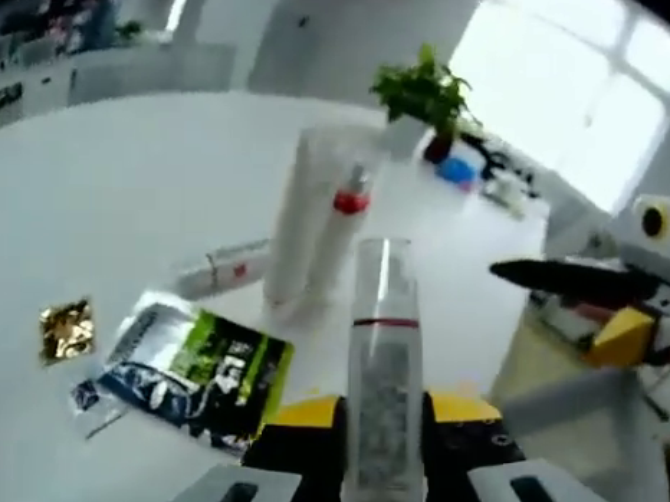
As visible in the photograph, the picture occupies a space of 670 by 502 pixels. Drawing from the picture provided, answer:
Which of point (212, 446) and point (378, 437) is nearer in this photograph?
point (378, 437)

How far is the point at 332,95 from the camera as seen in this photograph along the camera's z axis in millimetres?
2581

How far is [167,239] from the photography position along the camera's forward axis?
1.084 feet

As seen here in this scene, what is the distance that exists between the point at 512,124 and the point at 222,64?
2.005m

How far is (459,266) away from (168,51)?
80.27 inches

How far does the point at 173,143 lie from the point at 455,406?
2.111 ft

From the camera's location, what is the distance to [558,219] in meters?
1.692

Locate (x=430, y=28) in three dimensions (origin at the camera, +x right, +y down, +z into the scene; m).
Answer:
(0.695, -1.805, 1.881)

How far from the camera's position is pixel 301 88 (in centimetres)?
273.4

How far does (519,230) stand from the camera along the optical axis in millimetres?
788

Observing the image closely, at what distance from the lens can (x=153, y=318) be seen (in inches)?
9.55

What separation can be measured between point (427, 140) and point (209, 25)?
2.143m

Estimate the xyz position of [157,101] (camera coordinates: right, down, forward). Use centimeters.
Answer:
(-55.6, -45.5, 73.7)

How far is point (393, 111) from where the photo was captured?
35.33 inches

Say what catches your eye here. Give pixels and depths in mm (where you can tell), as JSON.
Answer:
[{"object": "small crinkled gold wrapper", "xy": [65, 330]}, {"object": "white round table", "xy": [69, 184]}, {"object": "potted plant", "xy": [420, 92], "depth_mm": 892}, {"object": "glossy green-and-black sachet", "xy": [187, 368], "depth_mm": 218}, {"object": "small clear bottle", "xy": [383, 384]}, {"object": "slim white pump bottle", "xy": [335, 243], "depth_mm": 272}]

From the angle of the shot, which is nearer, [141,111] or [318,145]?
[318,145]

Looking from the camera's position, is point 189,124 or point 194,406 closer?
point 194,406

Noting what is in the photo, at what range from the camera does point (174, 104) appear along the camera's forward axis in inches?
29.20
